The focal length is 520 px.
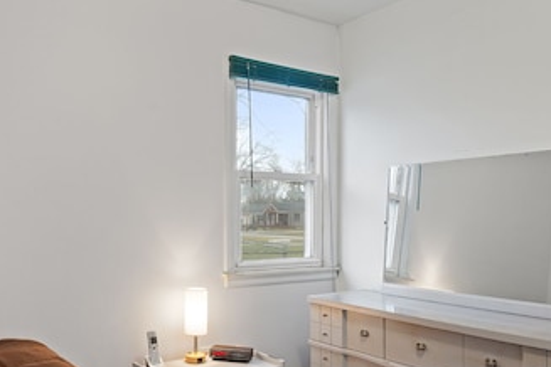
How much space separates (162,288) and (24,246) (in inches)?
30.8

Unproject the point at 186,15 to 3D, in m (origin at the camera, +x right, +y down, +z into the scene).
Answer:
(-0.52, -0.94, 2.97)

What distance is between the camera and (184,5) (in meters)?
2.97

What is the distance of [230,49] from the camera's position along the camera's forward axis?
315 cm

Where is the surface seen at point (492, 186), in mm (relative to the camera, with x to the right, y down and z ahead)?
(1088, 24, 2811)

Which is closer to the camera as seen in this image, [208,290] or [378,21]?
[208,290]

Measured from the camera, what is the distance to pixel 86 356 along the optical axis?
242 cm

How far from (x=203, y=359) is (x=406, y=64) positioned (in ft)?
6.96

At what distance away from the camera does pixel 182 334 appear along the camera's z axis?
2797mm

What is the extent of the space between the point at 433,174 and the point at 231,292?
4.42 feet

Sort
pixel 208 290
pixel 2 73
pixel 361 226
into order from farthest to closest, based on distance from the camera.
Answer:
pixel 361 226
pixel 208 290
pixel 2 73

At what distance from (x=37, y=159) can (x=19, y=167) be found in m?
0.10

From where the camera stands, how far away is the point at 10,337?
2194mm

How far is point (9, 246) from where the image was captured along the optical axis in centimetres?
223

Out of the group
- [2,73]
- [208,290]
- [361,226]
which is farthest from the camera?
[361,226]

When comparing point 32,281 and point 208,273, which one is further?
point 208,273

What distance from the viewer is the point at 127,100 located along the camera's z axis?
2.69 m

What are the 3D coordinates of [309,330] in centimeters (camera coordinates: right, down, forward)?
(20, 95, 329)

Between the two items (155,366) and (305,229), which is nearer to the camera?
(155,366)

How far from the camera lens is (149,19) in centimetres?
281

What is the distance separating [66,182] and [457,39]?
7.39ft

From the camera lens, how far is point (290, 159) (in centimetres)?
349

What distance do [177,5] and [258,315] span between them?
1.88 m
